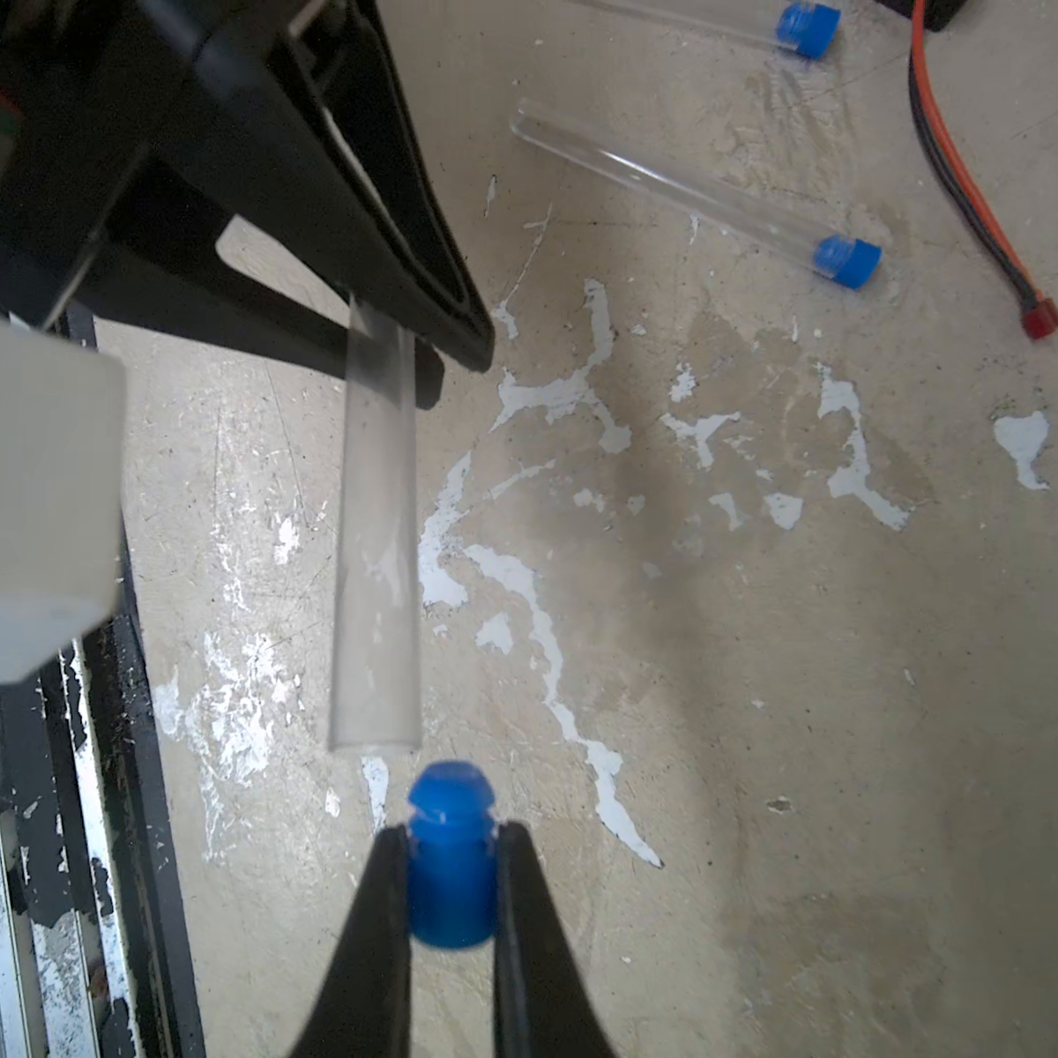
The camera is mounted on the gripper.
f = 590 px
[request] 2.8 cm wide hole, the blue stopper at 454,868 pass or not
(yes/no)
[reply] Yes.
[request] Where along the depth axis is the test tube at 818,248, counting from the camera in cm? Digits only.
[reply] 24.3
